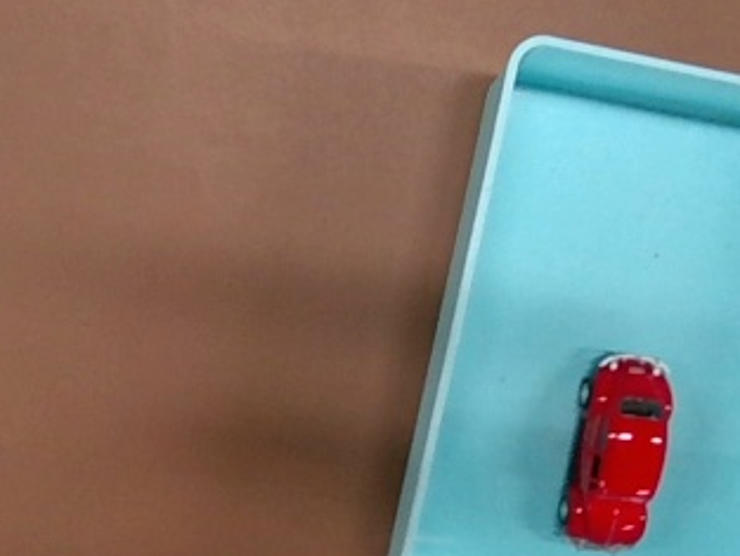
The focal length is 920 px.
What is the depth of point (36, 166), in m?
0.50
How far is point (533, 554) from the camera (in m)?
0.54
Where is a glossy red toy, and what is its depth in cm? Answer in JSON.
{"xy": [627, 396], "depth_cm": 47.0}
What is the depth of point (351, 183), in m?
0.49
